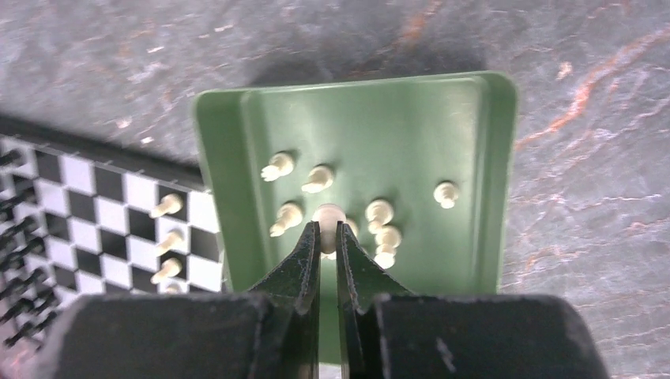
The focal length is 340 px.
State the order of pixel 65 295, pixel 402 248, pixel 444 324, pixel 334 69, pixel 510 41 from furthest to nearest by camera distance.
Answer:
pixel 65 295, pixel 402 248, pixel 334 69, pixel 510 41, pixel 444 324

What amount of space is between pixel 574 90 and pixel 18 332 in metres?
0.62

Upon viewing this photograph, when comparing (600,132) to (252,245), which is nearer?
(600,132)

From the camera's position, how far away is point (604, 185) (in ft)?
0.73

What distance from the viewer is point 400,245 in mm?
270

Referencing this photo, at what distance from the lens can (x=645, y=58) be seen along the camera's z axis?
19.4 cm

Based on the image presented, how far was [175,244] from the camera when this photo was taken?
0.30 m

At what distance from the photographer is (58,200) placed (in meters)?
0.32

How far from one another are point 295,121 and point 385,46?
8.2 cm

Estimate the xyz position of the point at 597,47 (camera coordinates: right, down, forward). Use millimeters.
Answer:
(155, -84, 197)

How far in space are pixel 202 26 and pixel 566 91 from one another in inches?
9.79

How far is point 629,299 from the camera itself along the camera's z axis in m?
0.25

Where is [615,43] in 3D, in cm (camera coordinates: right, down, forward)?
(16.3, -8.5, 19.5)

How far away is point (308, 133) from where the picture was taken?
0.26 meters

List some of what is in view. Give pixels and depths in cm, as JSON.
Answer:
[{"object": "green tray", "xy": [442, 134], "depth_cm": 23.3}]

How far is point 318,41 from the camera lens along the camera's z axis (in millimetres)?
231

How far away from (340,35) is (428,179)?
0.12 meters

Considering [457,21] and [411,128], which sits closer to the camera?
[457,21]
